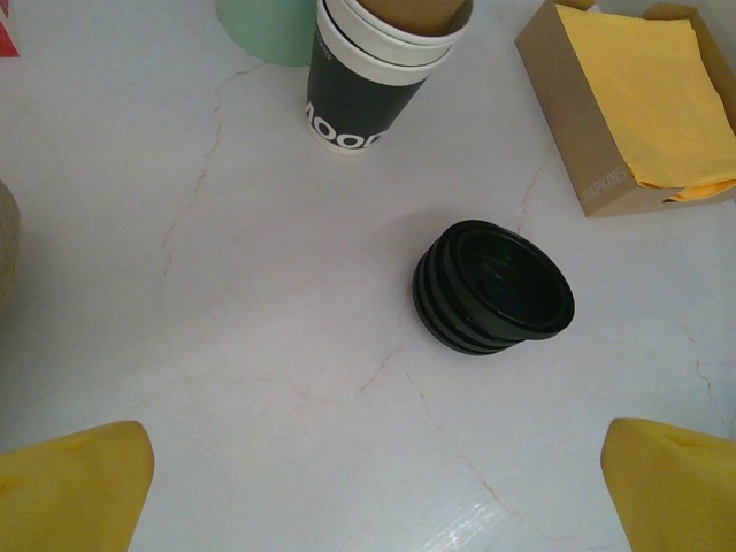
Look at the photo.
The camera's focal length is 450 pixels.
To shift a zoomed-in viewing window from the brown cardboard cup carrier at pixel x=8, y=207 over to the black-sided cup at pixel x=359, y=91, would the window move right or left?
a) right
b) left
a
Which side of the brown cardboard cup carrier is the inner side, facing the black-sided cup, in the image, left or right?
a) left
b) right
b
